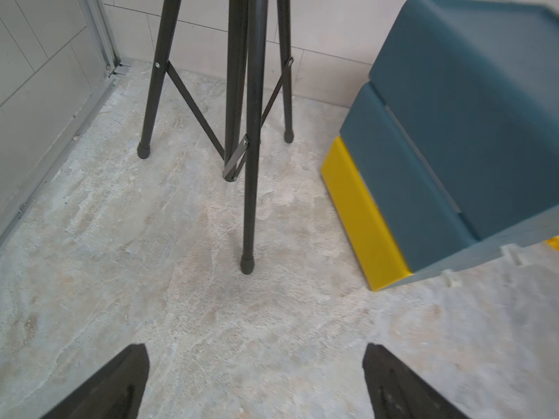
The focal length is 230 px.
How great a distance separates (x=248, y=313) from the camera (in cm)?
26.9

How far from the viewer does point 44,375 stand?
19.8 centimetres

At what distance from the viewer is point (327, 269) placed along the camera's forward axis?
12.61 inches

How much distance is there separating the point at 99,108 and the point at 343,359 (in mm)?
507

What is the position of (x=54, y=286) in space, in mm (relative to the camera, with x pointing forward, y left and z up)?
(235, 253, -81)

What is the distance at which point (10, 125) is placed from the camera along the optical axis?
0.957 ft

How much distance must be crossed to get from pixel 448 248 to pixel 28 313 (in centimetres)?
41.2

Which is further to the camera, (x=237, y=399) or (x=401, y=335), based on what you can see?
(x=401, y=335)

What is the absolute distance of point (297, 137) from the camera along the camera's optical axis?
0.437 m

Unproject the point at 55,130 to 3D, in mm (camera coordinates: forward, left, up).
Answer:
(361, 375, 124)

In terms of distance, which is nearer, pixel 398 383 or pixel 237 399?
pixel 398 383

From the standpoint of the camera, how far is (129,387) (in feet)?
0.241

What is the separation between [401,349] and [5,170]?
22.35 inches

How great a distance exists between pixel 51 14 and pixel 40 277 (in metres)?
0.367

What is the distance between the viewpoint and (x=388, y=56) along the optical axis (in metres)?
0.243

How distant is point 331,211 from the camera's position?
1.215 ft

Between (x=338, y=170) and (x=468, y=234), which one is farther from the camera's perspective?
(x=338, y=170)

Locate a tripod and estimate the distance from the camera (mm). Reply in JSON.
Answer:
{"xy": [250, 182], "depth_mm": 221}
